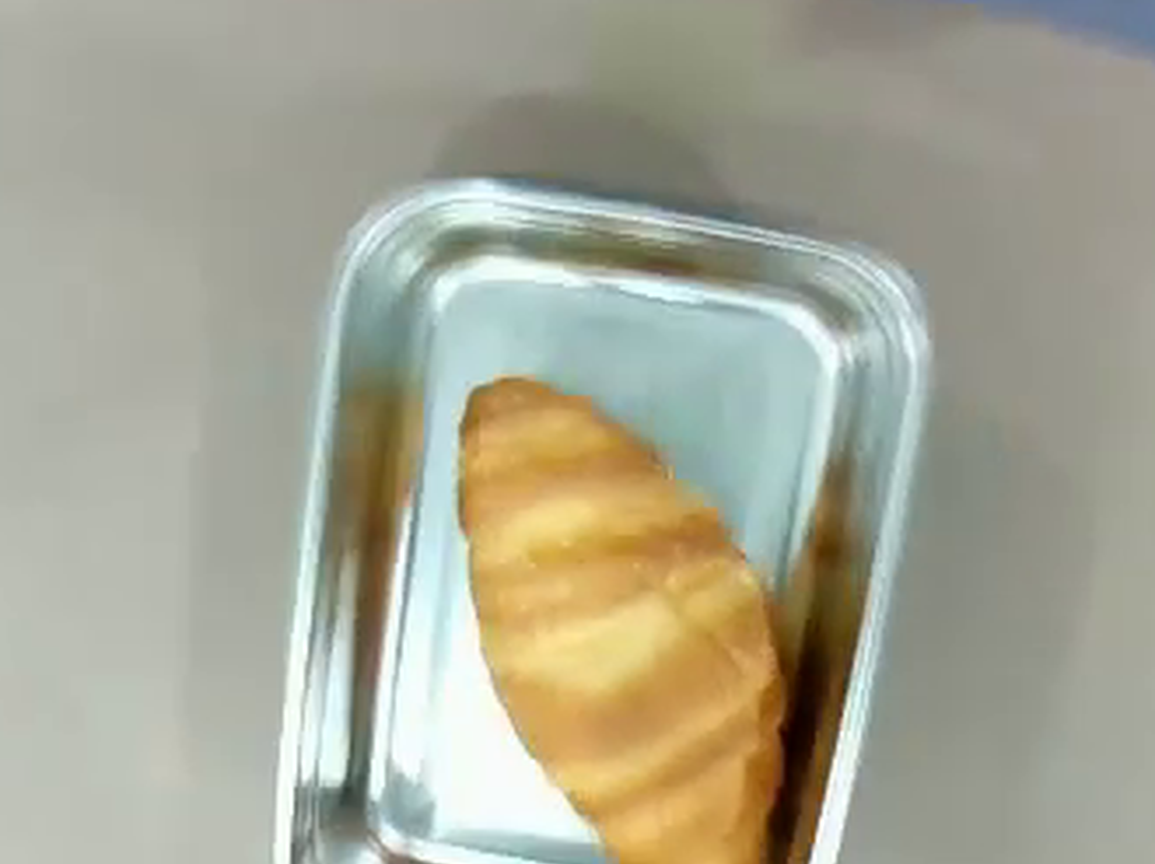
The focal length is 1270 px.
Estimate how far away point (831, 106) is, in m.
0.297
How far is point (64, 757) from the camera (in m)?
0.341
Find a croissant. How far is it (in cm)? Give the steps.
Position in the image: (617, 599)
Endpoints: (500, 690), (765, 602)
Size in the image = √((765 − 500)² + (690 − 602)²) = 279 px
Real size ≈ 6.4 cm
Distance from the camera = focal length × real size ÷ size in the image = 1270 × 6.4 ÷ 279 = 29.1 cm
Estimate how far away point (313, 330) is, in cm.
31.3
